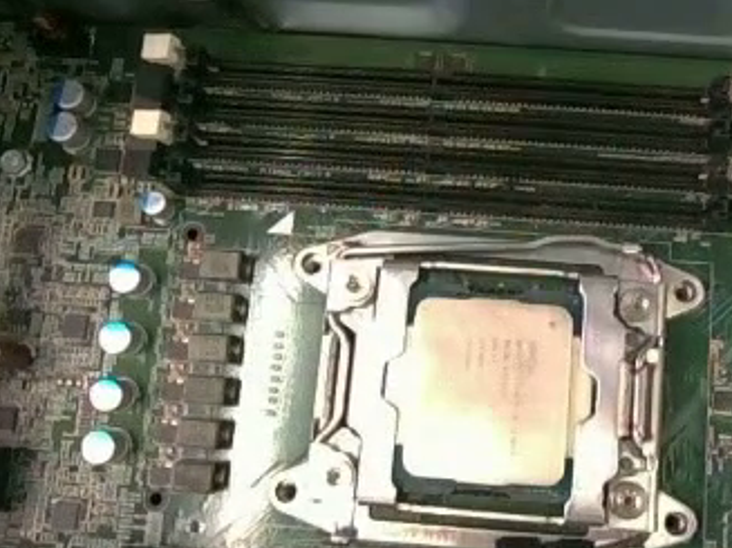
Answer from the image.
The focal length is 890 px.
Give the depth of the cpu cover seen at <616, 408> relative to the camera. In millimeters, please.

206 mm

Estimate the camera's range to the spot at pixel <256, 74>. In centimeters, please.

23.7 cm

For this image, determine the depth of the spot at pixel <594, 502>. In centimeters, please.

20.3 cm

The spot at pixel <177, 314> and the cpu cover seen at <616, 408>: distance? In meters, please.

0.111 m

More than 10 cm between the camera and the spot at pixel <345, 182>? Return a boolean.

true

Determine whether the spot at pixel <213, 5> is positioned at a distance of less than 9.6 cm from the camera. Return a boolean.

false

